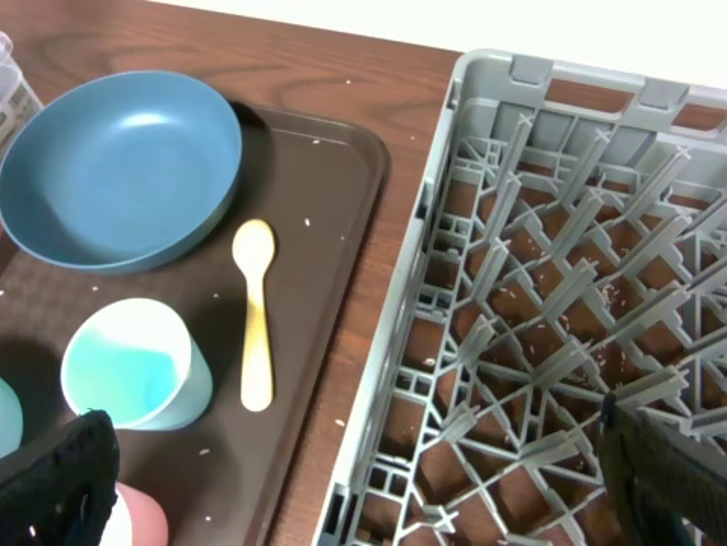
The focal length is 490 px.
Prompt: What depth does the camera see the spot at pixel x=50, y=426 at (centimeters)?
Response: 34.7 centimeters

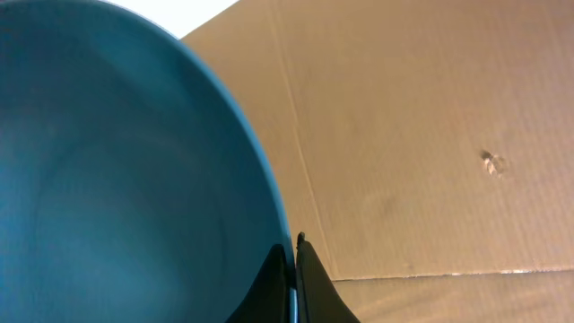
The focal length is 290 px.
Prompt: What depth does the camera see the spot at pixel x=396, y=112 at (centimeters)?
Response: 31.9 centimeters

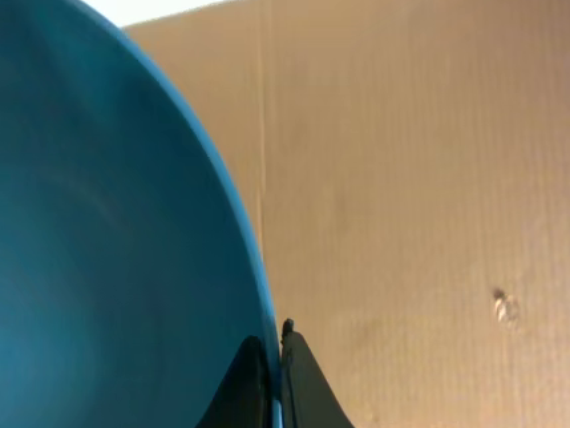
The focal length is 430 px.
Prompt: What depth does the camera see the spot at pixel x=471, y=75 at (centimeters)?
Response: 34.6 centimeters

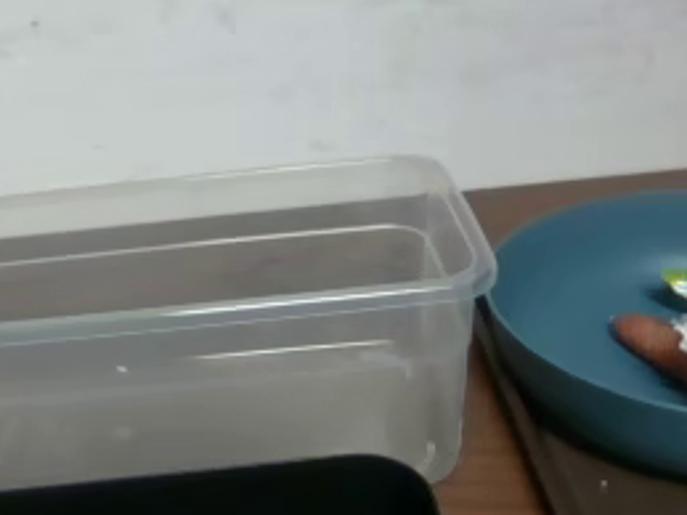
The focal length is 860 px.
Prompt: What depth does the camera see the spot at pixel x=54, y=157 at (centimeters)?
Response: 58.8 centimeters

